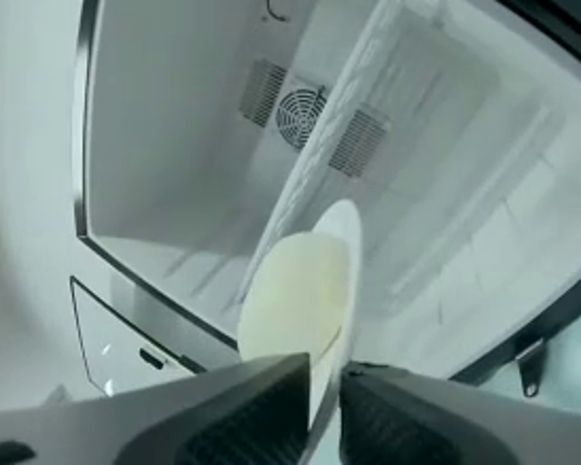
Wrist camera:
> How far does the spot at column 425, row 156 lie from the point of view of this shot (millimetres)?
357 millimetres
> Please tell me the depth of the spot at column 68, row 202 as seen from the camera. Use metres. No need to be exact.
1.22 metres
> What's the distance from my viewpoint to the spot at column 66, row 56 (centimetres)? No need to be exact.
84 centimetres
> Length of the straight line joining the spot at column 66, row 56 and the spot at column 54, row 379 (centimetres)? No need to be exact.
302 centimetres
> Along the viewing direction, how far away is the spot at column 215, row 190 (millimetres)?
497 millimetres
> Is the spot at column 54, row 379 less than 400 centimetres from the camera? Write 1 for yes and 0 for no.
1
